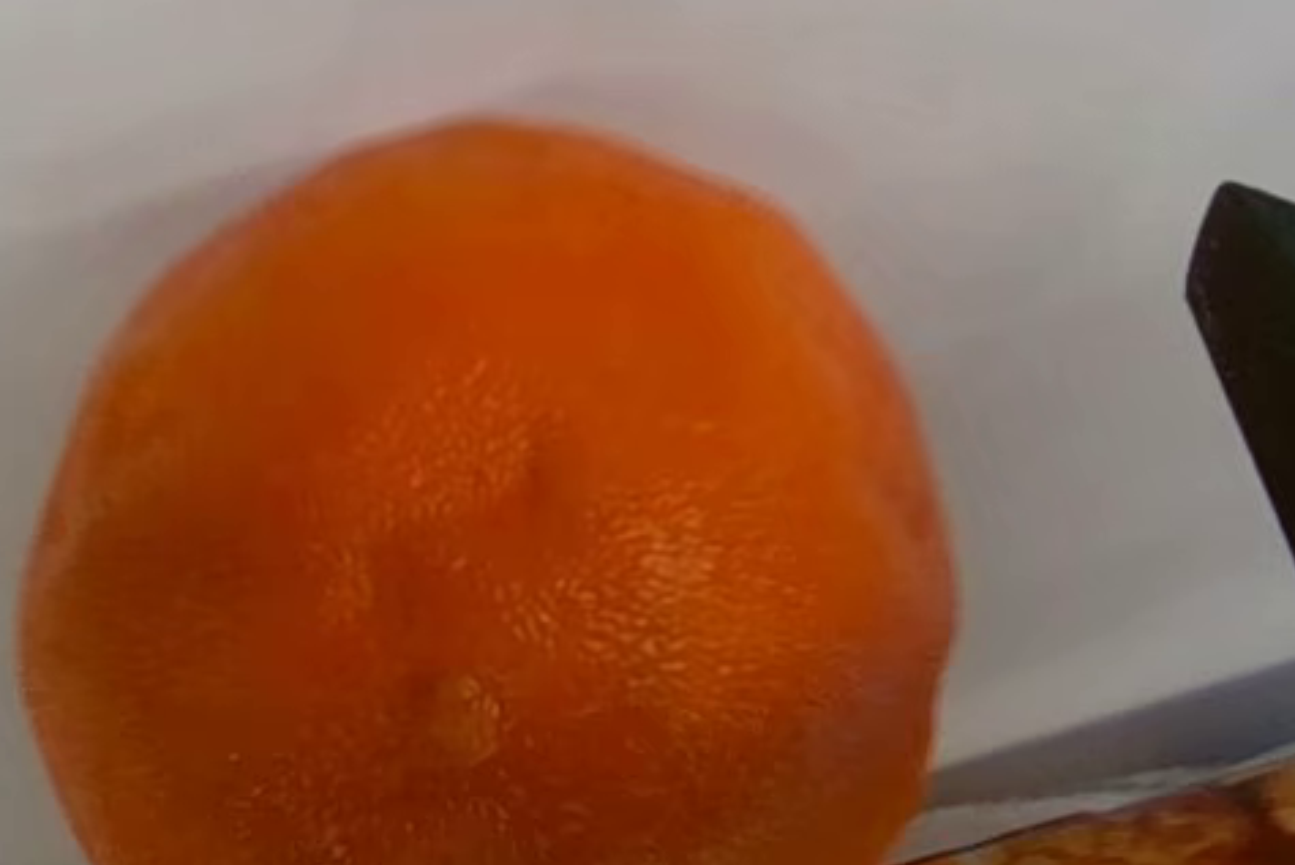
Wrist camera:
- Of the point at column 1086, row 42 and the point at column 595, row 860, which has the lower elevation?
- The point at column 1086, row 42
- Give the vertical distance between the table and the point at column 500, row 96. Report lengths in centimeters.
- 0.0 centimeters
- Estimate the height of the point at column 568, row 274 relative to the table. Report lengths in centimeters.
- 6.2 centimeters
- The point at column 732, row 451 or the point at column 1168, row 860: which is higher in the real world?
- The point at column 732, row 451
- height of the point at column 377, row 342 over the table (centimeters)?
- 6.6 centimeters
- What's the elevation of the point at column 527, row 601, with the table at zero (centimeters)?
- 7.3 centimeters
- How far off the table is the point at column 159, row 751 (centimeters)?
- 6.8 centimeters
